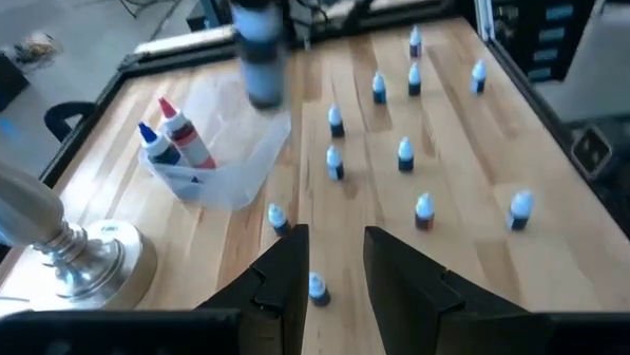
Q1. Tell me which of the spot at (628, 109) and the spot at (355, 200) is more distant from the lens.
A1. The spot at (628, 109) is farther.

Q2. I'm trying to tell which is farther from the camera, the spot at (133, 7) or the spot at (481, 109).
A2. The spot at (133, 7) is the more distant one.

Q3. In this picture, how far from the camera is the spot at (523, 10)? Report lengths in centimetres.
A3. 68.0 cm.

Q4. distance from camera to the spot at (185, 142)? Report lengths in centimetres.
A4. It's roughly 44.5 cm from the lens.

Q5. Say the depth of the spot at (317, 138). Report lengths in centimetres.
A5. Close to 51.2 cm.

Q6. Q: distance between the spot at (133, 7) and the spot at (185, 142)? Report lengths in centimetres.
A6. My estimate is 474.3 cm.

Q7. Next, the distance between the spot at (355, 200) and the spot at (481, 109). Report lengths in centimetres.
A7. I'd say 24.0 cm.

